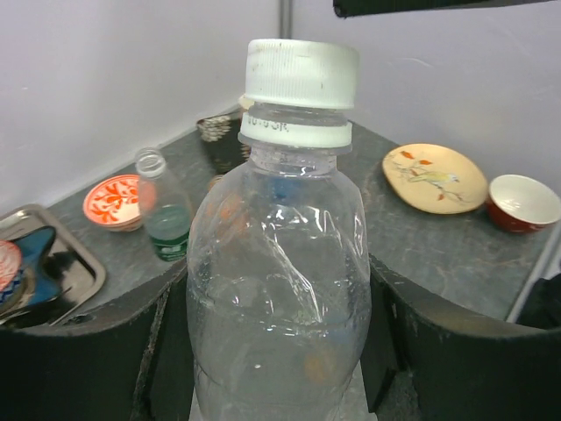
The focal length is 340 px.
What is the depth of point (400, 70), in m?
0.73
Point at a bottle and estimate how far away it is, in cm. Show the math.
Pixel: (164, 205)
Edge pixels: (139, 210), (187, 197)
Span in pixels = sqrt((187 - 139)**2 + (210 - 197)**2) = 50 px
Actual span ~ 6.0 cm
Depth = focal length * actual span / span in pixels = 340 * 6.0 / 50 = 40.8 cm
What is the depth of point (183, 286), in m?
0.11
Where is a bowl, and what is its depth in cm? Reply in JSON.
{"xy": [522, 205], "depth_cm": 61.5}
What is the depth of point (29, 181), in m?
0.61
